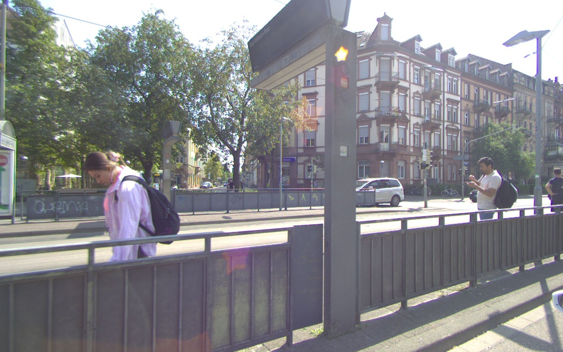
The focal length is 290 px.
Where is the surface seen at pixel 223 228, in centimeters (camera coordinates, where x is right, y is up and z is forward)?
(-176, -156, 894)

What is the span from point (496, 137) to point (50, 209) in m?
43.7

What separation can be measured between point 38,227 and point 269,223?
6367mm

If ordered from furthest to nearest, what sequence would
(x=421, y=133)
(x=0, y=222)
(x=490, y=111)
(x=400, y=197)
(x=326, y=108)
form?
(x=490, y=111)
(x=421, y=133)
(x=400, y=197)
(x=0, y=222)
(x=326, y=108)

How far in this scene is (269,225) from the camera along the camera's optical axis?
30.6ft

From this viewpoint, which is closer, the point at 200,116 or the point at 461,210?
the point at 461,210

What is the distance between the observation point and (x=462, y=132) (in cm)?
3998

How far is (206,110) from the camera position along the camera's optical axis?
70.9ft

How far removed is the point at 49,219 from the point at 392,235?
10325 millimetres

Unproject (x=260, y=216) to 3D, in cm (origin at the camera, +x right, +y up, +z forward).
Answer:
(-79, -145, 1090)

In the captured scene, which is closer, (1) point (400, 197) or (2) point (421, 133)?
(1) point (400, 197)

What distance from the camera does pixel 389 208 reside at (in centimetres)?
1462

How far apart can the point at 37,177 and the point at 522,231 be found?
41257 millimetres

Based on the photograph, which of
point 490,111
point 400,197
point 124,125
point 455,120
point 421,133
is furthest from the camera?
point 490,111

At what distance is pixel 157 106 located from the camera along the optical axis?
65.0 ft

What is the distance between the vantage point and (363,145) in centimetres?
3294

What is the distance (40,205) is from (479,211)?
1180 centimetres

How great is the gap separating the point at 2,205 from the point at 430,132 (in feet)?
127

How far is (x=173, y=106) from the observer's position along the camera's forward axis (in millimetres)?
17154

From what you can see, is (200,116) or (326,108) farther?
(200,116)

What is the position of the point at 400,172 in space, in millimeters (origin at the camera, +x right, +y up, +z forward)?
(13932, 396, 33927)

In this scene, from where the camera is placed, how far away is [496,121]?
45.1 meters

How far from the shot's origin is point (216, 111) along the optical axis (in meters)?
20.6
